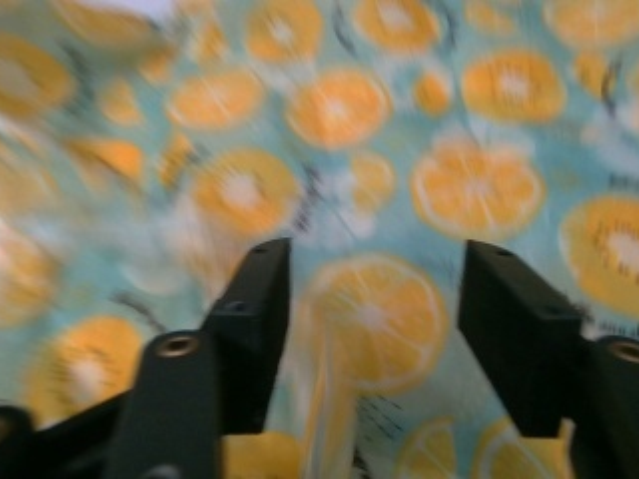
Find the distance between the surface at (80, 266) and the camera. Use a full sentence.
The camera is separated from the surface at (80, 266) by 18.6 cm.
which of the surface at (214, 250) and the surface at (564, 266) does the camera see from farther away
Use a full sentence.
Between the surface at (214, 250) and the surface at (564, 266), the one lying at greater depth is the surface at (214, 250).
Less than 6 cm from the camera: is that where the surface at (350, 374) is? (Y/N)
N
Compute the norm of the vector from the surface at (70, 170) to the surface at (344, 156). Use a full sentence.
The estimated distance from the surface at (344, 156) to the surface at (70, 170) is 13.5 cm.
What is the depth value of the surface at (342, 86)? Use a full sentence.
In this image, the depth of the surface at (342, 86) is roughly 21.4 cm.
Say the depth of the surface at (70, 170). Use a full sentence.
Measured from the camera, the surface at (70, 170) is 21.6 cm away.
